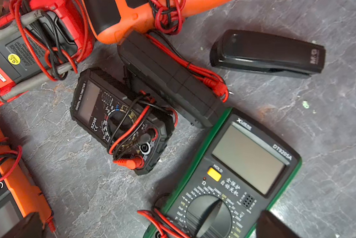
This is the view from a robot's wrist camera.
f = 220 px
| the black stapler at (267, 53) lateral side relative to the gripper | right |
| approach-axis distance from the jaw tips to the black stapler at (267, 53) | 0.145 m |
